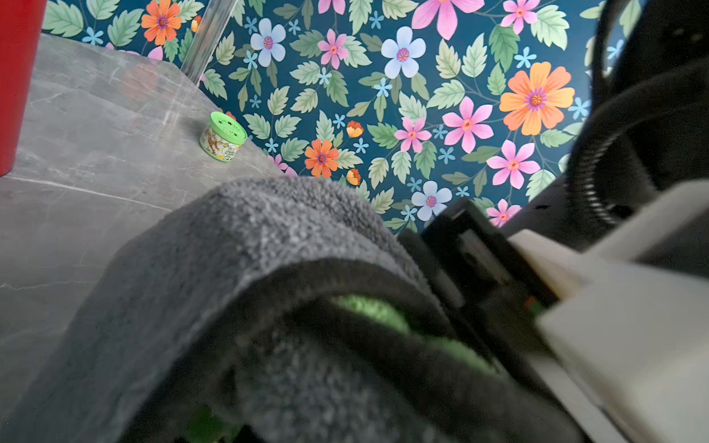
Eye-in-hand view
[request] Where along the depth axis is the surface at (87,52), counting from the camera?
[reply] 42.2 centimetres
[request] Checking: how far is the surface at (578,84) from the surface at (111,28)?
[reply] 84.7 centimetres
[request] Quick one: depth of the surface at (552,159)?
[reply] 59.5 centimetres
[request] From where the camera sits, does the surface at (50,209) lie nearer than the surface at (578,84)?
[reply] Yes
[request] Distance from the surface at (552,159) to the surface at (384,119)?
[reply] 34.8 centimetres
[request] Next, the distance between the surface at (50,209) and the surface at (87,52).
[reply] 32.9 centimetres
